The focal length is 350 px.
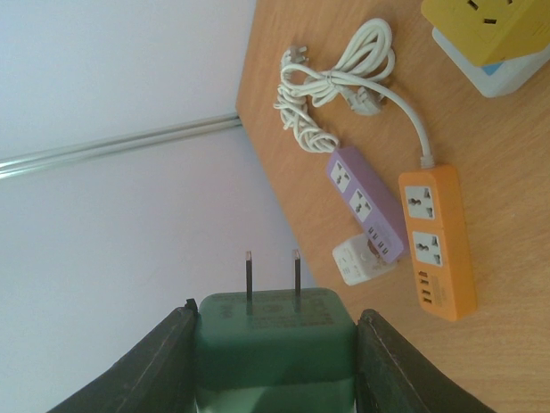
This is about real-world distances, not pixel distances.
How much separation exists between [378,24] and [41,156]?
0.69 metres

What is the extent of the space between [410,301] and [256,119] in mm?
476

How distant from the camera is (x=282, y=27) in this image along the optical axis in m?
0.55

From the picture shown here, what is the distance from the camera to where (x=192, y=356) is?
8.6 cm

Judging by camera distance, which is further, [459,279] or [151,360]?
[459,279]

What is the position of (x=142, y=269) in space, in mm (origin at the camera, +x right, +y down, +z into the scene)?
(-266, 127, 699)

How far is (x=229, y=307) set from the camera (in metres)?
0.10

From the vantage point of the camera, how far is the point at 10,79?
0.54 meters

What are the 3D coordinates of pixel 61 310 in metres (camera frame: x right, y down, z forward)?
(-0.390, 0.191, 0.635)

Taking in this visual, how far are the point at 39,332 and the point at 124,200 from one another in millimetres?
287

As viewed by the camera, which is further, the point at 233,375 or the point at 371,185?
the point at 371,185

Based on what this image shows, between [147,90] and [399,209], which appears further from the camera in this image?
[147,90]

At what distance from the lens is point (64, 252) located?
2.219 ft

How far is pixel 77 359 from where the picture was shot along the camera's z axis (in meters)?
0.61

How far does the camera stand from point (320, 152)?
0.53 m

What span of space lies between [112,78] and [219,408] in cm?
66.4

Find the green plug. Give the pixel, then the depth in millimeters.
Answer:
[275,359], 83 millimeters

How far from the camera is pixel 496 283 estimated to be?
331 millimetres
